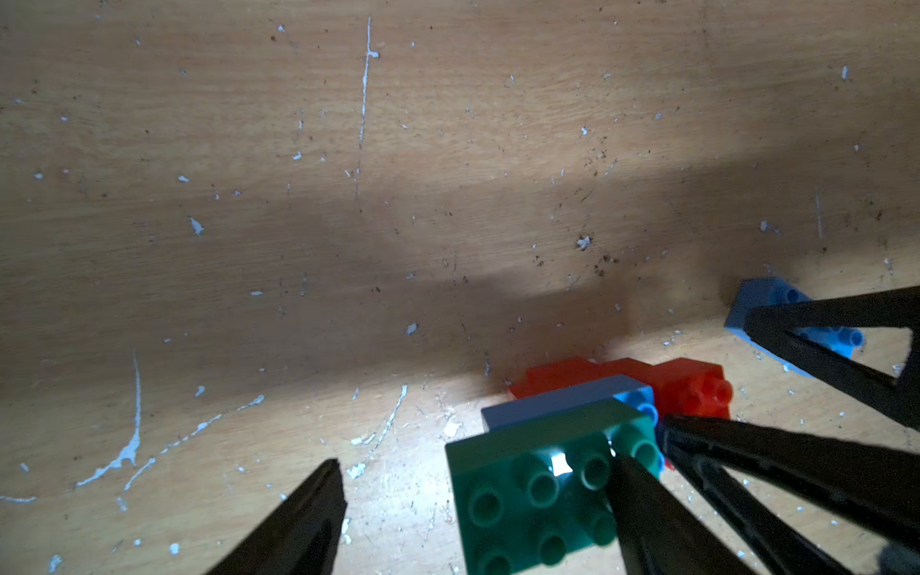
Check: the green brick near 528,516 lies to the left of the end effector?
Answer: no
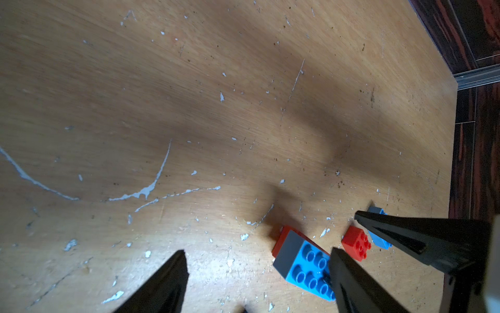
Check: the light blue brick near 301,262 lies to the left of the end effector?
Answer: no
